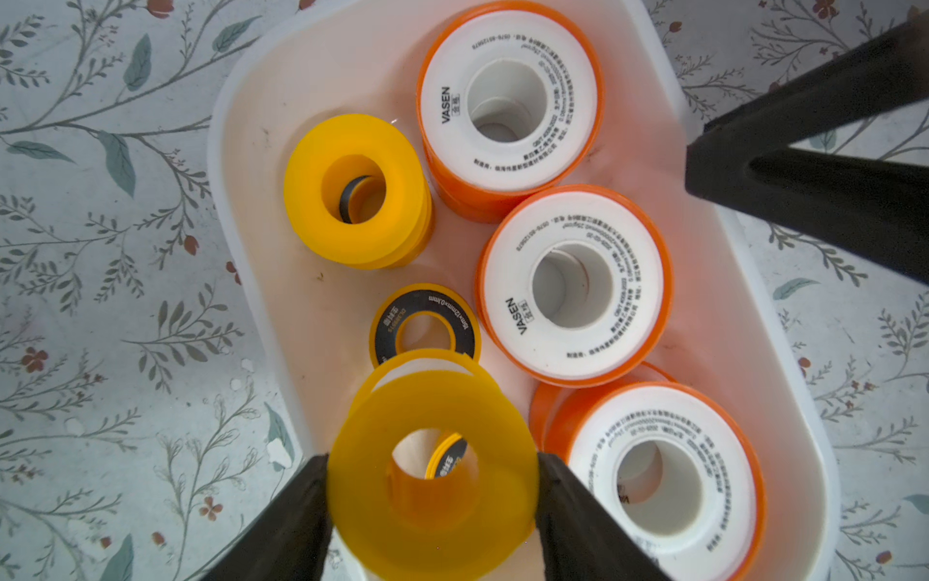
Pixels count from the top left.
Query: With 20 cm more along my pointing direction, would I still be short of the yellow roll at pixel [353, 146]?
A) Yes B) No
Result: B
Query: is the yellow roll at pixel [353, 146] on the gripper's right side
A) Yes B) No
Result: B
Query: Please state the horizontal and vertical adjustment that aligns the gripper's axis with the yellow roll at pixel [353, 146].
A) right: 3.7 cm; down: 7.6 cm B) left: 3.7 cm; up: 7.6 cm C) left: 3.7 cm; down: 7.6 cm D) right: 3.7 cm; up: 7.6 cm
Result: B
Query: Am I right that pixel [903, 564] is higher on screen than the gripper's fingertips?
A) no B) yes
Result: A
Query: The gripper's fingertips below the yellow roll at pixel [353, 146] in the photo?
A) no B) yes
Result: B
